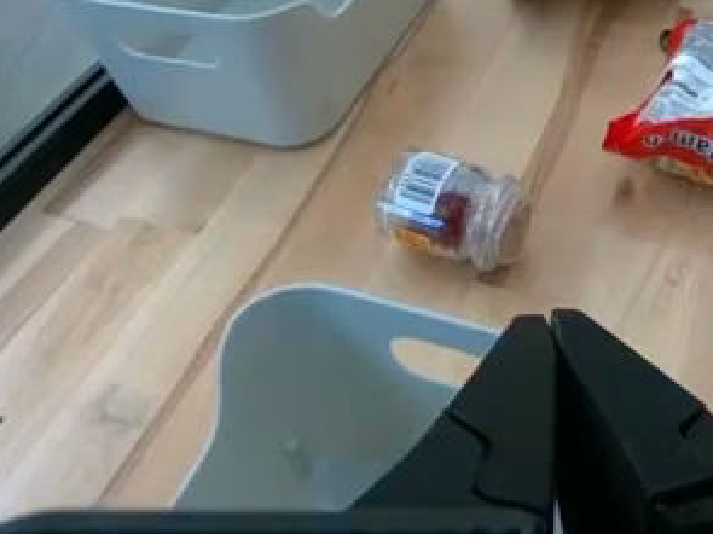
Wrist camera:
### The small jar at 453,211 — how wide is it in reality? I need it in cm. Round it. Answer in JSON.
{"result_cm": 4}

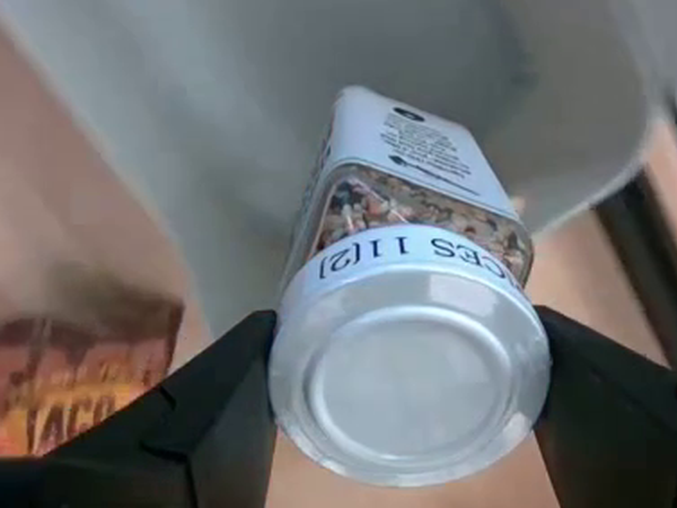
### The white lid — how wide is it in reality? I need it in cm. Round it. Answer in JSON.
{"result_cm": 4}

